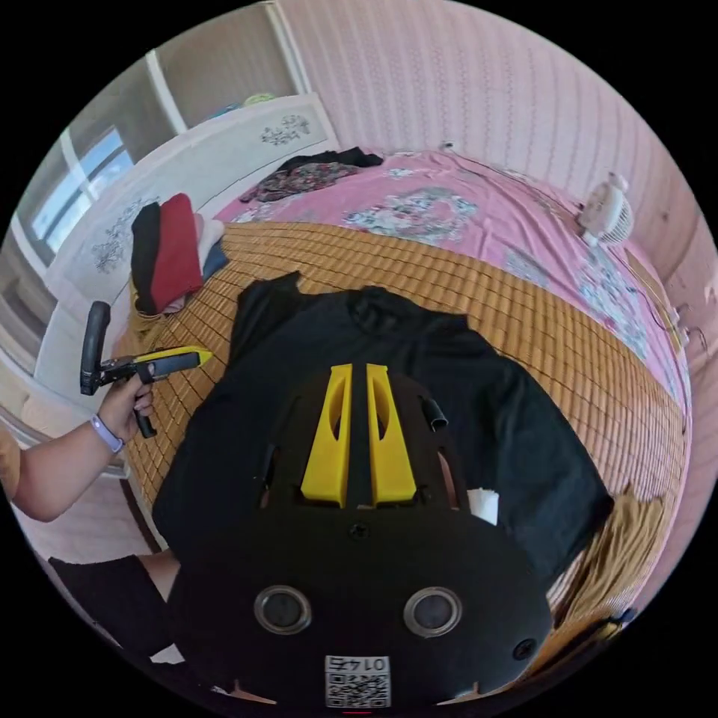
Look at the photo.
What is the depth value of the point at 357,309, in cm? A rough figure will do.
35 centimetres.
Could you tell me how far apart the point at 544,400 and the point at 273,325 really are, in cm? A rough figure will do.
47 centimetres.
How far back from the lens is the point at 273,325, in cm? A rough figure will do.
36 centimetres.
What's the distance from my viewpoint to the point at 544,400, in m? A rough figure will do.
0.24 metres.
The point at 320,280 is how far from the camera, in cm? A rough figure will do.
42 centimetres.
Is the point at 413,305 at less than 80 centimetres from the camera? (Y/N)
Y.
